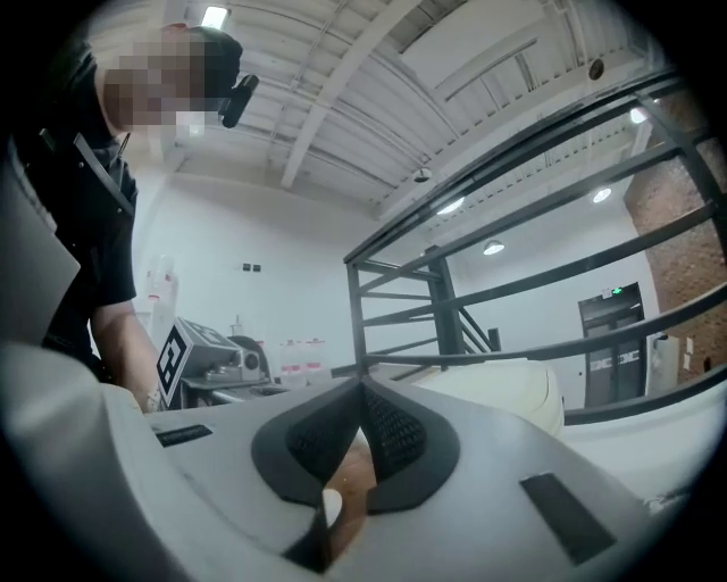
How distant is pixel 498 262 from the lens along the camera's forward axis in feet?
13.061

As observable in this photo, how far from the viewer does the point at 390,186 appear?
3.352 metres

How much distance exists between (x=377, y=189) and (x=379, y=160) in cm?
69.7

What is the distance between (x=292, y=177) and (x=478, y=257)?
503.3cm

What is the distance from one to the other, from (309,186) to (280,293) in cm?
219.8

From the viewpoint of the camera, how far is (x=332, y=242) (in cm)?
294.2

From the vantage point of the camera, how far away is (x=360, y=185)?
128.12 inches

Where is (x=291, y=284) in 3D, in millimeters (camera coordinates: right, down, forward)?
(-1035, -66, 2369)

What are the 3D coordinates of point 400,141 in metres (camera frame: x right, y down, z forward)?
(0.632, -2.512, 2.353)

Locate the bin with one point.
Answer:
[500, 388]

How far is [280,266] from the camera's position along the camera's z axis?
7.689 feet

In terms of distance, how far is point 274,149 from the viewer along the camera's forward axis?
85.38 inches

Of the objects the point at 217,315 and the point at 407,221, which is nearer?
the point at 407,221

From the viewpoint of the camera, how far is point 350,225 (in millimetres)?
3274

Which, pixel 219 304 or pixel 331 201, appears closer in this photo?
pixel 219 304

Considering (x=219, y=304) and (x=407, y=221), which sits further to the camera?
(x=219, y=304)

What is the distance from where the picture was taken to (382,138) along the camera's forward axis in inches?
90.25

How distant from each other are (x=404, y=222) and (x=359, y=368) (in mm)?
873
